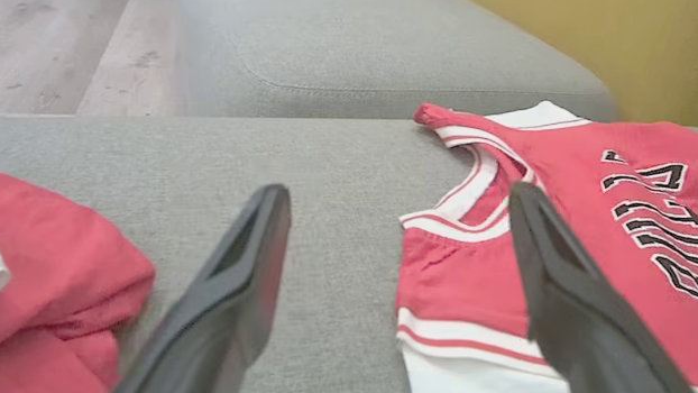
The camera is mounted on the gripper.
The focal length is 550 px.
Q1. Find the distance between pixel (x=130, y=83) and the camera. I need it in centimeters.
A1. 136.4 centimeters.

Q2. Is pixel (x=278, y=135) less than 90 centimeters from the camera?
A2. yes

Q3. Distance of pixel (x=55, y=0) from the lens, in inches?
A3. Close to 73.8 inches.

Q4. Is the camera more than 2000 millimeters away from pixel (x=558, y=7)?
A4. no

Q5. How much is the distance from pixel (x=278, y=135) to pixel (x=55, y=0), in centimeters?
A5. Around 185.4 centimeters, point to point.

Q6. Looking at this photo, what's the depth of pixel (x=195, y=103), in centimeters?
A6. The depth is 83.6 centimeters.

